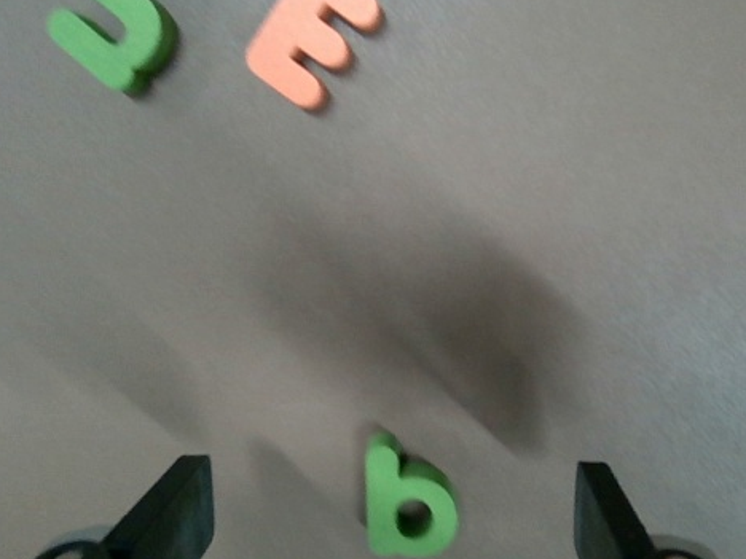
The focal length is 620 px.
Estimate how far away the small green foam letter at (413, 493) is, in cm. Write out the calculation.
True size: about 2.3 cm
Opposite edges: (367, 495), (453, 492)
Size in pixels = sqrt((453 - 367)^2 + (495 - 492)^2) = 86 px
Depth = focal length * true size / size in pixels = 620 * 2.3 / 86 = 16.6 cm
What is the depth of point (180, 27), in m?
0.152
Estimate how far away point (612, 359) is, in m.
0.162
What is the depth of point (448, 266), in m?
0.159
